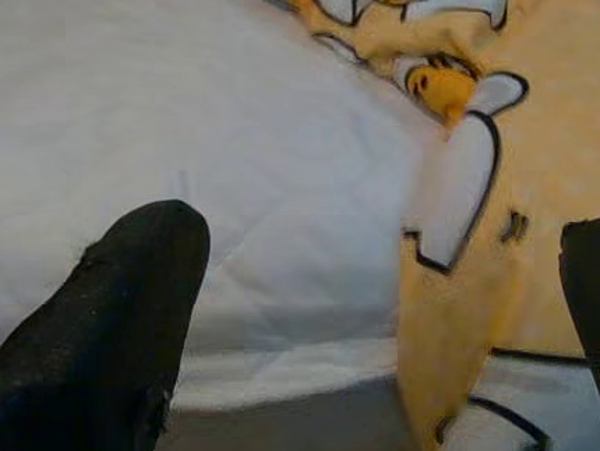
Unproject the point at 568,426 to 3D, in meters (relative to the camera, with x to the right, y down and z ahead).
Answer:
(0.149, 0.112, 0.311)

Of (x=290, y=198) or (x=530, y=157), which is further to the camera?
(x=290, y=198)

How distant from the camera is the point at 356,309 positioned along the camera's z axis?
39.1 cm

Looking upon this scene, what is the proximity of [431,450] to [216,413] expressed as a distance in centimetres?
15.3

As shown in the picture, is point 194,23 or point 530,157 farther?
point 194,23

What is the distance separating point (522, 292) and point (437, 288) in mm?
55

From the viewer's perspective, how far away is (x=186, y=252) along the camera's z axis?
9.4 cm

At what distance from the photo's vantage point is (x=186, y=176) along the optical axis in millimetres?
455

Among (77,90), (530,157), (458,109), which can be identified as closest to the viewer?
(530,157)

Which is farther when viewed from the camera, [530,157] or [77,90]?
[77,90]

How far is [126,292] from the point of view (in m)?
0.071

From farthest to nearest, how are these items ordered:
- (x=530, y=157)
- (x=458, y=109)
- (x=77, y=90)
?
(x=77, y=90) > (x=458, y=109) > (x=530, y=157)

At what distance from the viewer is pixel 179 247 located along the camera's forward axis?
9.1 cm

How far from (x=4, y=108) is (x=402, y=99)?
38.6cm

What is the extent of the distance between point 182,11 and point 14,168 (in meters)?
0.327

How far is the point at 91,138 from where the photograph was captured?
507mm

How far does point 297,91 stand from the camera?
528 mm

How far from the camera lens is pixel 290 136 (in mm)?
477

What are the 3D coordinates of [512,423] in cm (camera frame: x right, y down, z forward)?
(12.1, 11.2, 31.9)

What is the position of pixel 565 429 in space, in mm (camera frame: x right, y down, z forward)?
(148, 114, 312)

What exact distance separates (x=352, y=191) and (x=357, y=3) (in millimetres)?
240

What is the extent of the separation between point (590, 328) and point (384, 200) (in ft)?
1.056

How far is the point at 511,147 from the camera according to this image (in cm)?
35.4
